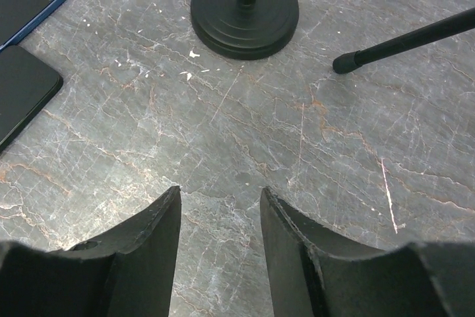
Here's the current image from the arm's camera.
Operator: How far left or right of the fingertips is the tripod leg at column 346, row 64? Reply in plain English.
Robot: It's 0.119 m to the right.
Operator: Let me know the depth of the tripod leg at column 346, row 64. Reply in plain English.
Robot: Its depth is about 0.270 m.
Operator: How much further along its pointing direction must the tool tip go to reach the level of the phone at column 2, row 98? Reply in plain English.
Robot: Looks like 0.136 m.
